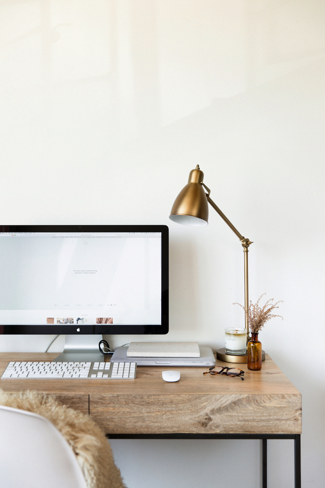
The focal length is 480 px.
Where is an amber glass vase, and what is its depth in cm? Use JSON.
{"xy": [254, 353], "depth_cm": 154.8}
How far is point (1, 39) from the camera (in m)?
1.927
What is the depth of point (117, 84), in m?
1.899
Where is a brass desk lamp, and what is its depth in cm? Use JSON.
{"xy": [198, 217], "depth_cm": 154.0}
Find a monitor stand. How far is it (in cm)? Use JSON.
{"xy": [81, 349], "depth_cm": 175.7}
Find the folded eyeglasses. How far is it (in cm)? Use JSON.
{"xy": [226, 371], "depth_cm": 151.2}
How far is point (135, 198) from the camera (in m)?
1.870
